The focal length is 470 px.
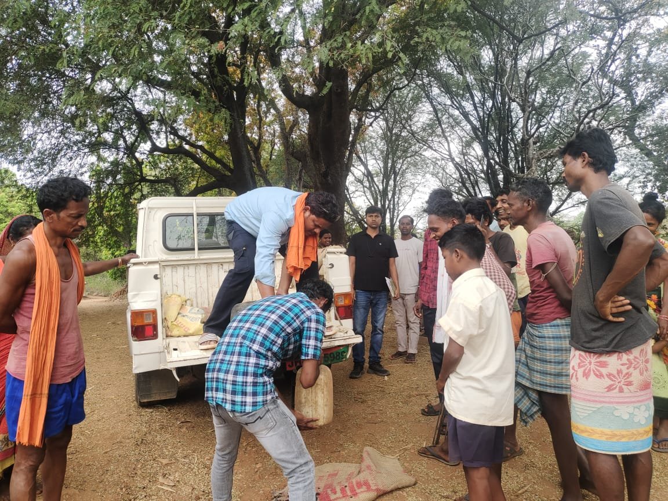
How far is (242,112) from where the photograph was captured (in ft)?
30.5

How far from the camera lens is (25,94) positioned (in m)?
7.88

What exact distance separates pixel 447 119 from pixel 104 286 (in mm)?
12778

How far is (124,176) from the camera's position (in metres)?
11.2

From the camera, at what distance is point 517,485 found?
297 cm

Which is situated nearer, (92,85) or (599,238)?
(599,238)

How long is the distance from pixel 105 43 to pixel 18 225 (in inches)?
156

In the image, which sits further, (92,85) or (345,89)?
(345,89)

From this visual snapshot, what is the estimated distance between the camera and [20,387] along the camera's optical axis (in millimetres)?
2234

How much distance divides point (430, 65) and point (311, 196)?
27.3 ft

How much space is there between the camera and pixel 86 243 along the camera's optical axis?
10992mm

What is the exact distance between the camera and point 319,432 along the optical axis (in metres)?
3.94

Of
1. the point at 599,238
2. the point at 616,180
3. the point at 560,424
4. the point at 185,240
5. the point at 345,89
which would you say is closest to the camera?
the point at 599,238

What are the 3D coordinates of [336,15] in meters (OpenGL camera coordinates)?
(0.03, 3.10, -6.16)

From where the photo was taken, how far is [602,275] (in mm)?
2100

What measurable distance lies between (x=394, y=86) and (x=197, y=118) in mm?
5474

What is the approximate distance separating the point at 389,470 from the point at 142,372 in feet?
7.60

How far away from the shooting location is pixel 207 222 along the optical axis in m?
5.38

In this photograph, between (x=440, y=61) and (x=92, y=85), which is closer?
(x=92, y=85)

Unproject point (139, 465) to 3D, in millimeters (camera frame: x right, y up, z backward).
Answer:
(-1403, -1554, -3365)

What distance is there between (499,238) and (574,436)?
1.67 meters

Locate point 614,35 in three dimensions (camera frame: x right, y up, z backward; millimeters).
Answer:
(4775, 3669, -7945)

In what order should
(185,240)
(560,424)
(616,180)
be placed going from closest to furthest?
(560,424) → (185,240) → (616,180)
